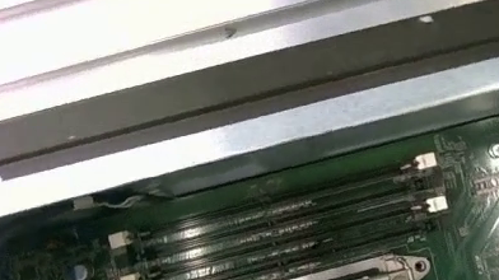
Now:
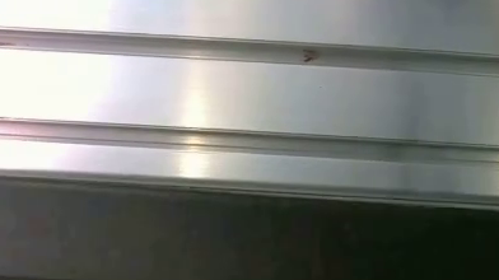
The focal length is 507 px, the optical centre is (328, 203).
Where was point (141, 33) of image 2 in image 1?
[95, 56]
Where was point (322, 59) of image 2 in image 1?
[240, 31]
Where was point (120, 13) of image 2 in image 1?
[73, 46]
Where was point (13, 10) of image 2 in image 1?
out of view
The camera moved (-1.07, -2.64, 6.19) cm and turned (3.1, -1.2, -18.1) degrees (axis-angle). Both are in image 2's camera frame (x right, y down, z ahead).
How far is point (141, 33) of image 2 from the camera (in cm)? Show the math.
Match in image 1: (95, 56)
Lens distortion: small
Without the rotation = (95, 56) rotated by (-3.1, 1.2, 18.1) degrees = (163, 25)
Shift in x = 163 - 141 = 22 px
Pixels from centre = 163 - 328 = -165 px
Depth = (focal length * move right - pixels from centre * move ahead) / shift = (507 * (-1.07) - (-165) * 6.19) / 22 = (-542.49 - (-1021.35)) / 22 = 478.86 / 22 = 21.8 cm
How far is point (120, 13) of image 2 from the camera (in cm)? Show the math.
Match in image 1: (73, 46)
Lens distortion: small
Without the rotation = (73, 46) rotated by (-3.1, 1.2, 18.1) degrees = (146, 9)
Shift in x = 146 - 120 = 26 px
Pixels from centre = 146 - 328 = -182 px
Depth = (focal length * move right - pixels from centre * move ahead) / shift = (507 * (-1.07) - (-182) * 6.19) / 26 = (-542.49 - (-1126.58)) / 26 = 584.09 / 26 = 22.5 cm
